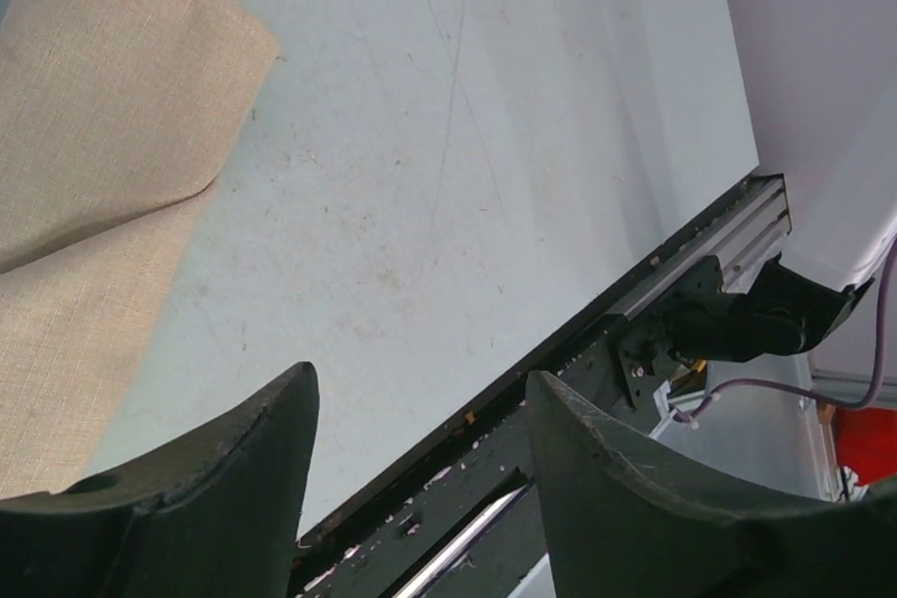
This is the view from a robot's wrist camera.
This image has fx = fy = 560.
Which way to the cloth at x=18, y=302 from the tool tip, left or right? left
